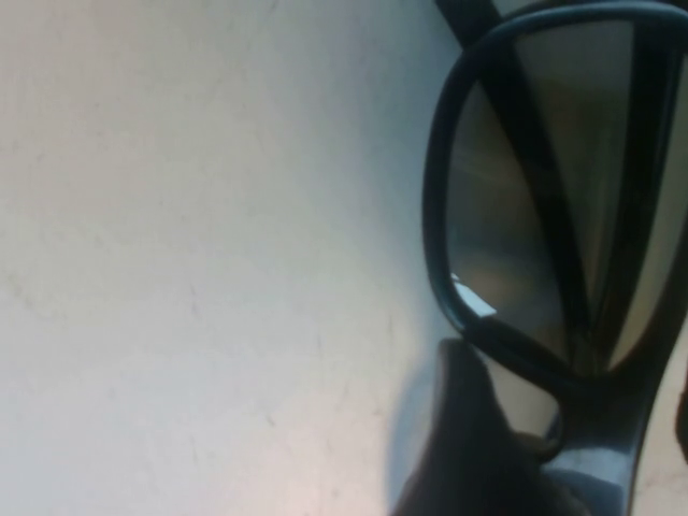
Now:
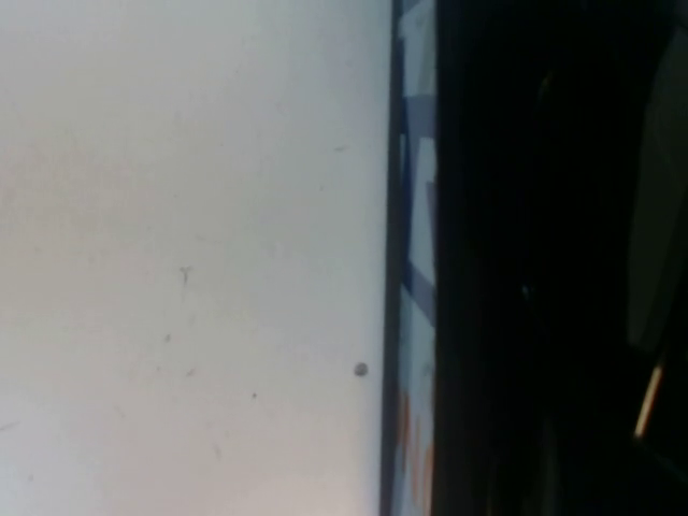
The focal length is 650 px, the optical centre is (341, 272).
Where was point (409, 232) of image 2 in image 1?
out of view
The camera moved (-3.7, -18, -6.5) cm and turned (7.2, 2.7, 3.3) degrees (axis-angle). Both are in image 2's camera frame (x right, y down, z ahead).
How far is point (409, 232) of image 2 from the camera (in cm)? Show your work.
Match in image 1: out of view, so can't triangulate
Estimated depth ≈ 13.6 cm
